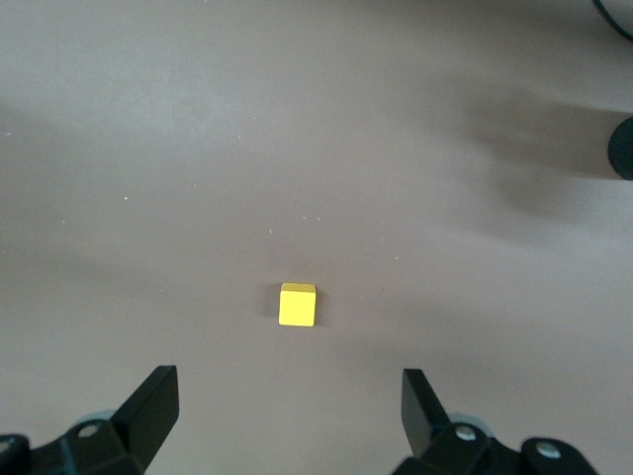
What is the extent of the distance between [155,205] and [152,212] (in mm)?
11

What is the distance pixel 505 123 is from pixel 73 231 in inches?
25.70

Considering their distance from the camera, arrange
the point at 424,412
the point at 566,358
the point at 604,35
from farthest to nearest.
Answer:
the point at 566,358 > the point at 604,35 > the point at 424,412

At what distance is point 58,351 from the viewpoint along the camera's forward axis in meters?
0.598

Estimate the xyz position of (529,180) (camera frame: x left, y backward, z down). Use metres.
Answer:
(-0.308, -0.556, -0.085)

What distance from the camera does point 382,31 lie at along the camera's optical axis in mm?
524

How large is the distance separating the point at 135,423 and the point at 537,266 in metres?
0.602

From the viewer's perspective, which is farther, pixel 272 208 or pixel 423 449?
pixel 272 208

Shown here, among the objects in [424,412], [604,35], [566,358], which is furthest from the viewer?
[566,358]

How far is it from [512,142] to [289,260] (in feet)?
1.206

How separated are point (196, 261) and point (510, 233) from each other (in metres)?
0.472

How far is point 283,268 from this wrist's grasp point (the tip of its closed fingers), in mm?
415

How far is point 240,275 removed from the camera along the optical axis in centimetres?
57.8

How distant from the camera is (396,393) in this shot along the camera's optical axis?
60.8 centimetres

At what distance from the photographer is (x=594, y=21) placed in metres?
0.522

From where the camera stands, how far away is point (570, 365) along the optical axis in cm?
60.1

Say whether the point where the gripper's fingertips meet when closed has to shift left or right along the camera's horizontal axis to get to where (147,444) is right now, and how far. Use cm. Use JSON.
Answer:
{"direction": "left", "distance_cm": 4.5}

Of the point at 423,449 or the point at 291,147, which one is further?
the point at 291,147

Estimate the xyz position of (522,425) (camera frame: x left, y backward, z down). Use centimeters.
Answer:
(-33.2, -61.7, 30.3)

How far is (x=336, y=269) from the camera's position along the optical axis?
0.577 m

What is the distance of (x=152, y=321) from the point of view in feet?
1.934

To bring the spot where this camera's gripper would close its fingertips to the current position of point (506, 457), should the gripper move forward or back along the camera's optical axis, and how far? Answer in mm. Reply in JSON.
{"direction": "back", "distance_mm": 62}

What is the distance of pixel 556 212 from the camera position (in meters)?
0.563

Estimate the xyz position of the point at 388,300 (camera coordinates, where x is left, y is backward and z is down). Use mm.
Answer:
(-106, -585, 94)

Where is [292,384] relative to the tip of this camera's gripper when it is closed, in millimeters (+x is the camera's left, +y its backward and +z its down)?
(32, -442, 171)

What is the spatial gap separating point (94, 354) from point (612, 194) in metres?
0.827
